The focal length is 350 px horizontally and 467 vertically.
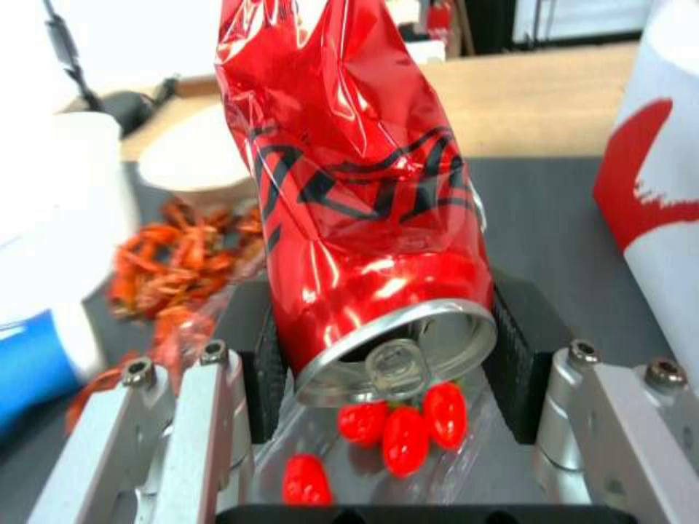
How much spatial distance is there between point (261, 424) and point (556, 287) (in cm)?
28.0

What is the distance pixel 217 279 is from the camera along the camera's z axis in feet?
1.113

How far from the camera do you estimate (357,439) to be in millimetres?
228

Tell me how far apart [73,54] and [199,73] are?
7.94 inches

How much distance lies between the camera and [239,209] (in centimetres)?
39.1

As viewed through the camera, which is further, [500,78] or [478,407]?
[500,78]

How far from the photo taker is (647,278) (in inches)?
9.79

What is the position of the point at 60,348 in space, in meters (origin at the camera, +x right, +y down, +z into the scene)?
(-0.229, 0.051, 0.276)

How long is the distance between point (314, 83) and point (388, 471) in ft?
0.634

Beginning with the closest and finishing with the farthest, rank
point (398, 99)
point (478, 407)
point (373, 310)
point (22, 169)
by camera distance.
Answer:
point (373, 310)
point (398, 99)
point (478, 407)
point (22, 169)

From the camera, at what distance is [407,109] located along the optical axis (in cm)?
10.4

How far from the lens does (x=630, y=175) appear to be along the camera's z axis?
26.9cm

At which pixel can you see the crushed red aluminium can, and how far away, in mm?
[357, 189], 97 mm

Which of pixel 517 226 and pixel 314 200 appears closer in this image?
pixel 314 200

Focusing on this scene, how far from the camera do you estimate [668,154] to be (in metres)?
0.226

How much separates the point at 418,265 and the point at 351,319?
1.9 cm

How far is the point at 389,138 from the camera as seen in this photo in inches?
3.99

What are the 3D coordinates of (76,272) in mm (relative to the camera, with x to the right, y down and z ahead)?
(-281, 8, 358)
